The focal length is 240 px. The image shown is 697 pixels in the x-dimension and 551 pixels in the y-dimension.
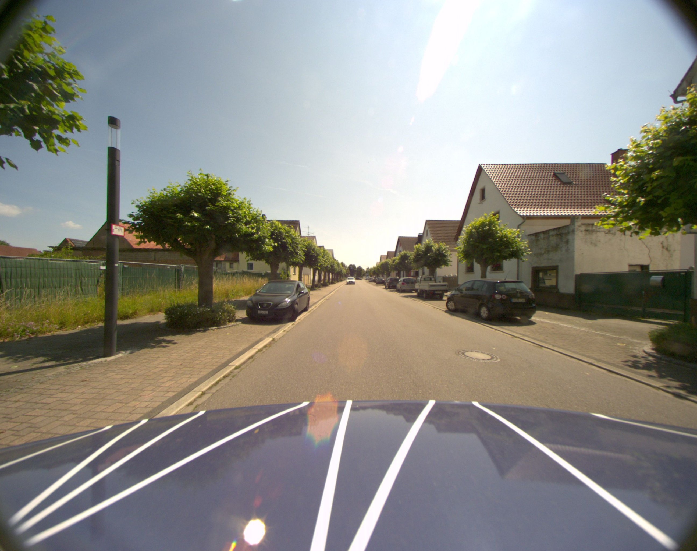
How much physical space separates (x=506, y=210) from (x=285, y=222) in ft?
88.4

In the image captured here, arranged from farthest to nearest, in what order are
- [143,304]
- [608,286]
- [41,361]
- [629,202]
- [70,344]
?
[608,286] > [143,304] > [70,344] > [629,202] > [41,361]

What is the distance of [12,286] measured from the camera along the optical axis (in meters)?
6.74

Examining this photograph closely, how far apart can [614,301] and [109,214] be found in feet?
52.2

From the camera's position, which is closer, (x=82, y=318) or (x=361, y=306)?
(x=82, y=318)

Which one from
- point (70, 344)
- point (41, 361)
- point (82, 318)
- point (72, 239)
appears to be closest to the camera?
point (41, 361)

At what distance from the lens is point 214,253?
7.91 meters

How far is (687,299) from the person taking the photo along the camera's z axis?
7.47 metres

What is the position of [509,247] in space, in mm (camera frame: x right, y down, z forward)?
(7760, -1485, 11903)

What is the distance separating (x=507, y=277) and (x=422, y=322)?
10.5 meters

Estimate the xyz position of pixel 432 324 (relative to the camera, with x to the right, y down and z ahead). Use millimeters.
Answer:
(2995, 1655, 8862)

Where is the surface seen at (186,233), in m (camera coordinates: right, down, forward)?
(-4.42, -1.20, 6.63)

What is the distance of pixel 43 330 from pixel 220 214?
5.06 metres

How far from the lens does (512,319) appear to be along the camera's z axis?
836cm

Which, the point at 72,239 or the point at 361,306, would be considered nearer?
the point at 361,306

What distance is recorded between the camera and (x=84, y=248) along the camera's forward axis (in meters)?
31.8

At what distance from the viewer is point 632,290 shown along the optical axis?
29.7ft

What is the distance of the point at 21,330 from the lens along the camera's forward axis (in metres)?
5.64

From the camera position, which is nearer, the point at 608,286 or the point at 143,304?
the point at 143,304

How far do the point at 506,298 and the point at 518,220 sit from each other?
9356 mm

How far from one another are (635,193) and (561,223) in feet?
36.2

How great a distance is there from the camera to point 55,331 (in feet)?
20.6

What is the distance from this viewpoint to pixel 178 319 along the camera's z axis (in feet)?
21.9
